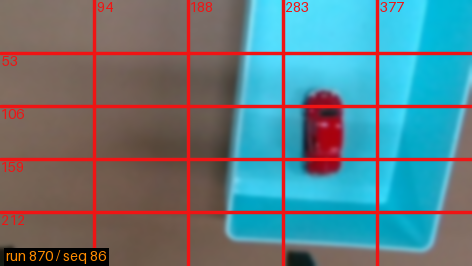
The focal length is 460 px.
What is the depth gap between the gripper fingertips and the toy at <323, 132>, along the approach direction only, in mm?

376 millimeters

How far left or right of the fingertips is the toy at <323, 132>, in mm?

177 millimeters right

